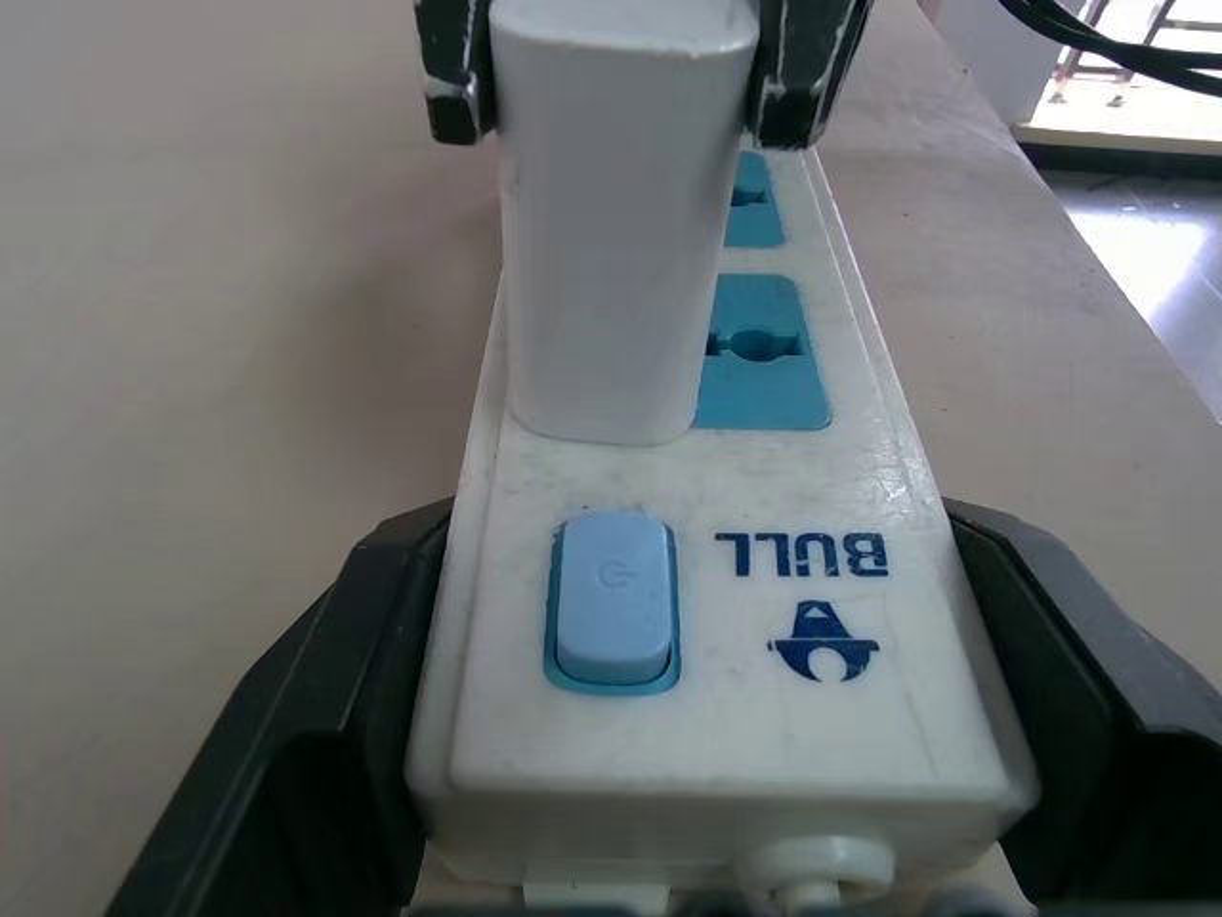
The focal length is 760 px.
the single blue switch distance from viewpoint:
74 millimetres
required jaw opening for the single blue switch:
13 millimetres
